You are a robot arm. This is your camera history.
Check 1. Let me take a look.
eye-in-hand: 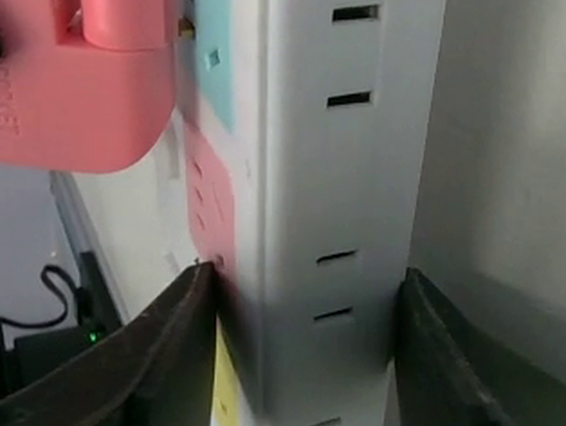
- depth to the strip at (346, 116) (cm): 10.5
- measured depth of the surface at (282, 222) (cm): 11.2
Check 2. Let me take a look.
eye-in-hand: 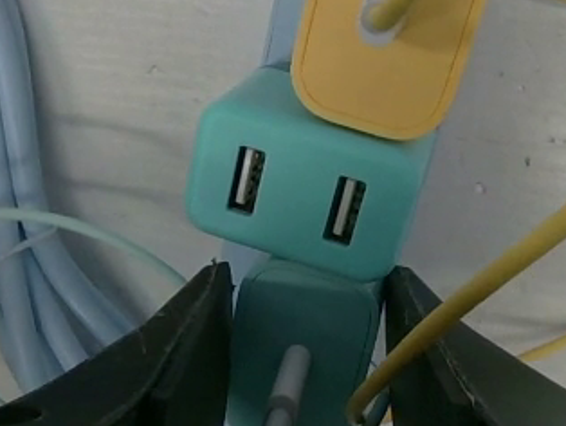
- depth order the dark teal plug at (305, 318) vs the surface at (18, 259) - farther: surface at (18, 259)
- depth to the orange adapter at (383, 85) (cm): 11.4
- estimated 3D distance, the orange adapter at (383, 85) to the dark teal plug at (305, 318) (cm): 4.6
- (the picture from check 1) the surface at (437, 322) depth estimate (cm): 10.8
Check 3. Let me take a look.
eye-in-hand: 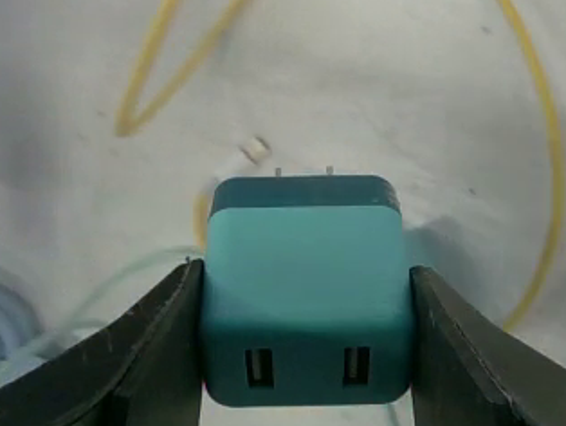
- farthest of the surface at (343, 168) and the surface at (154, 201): surface at (154, 201)
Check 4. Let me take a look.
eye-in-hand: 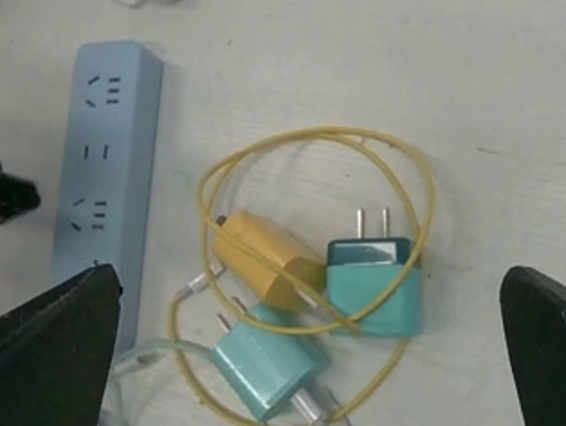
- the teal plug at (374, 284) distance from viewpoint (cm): 32.0
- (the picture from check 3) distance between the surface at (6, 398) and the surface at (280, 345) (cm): 5.4
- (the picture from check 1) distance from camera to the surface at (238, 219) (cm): 12.1
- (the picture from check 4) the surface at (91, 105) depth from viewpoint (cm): 40.1
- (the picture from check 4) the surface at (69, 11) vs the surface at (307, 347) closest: surface at (307, 347)
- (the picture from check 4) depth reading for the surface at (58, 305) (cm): 11.9
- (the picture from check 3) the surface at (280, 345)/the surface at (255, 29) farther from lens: surface at (255, 29)
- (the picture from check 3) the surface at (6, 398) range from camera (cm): 8.3
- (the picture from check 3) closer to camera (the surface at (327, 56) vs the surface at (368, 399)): surface at (368, 399)
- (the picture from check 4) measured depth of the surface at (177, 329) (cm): 39.0
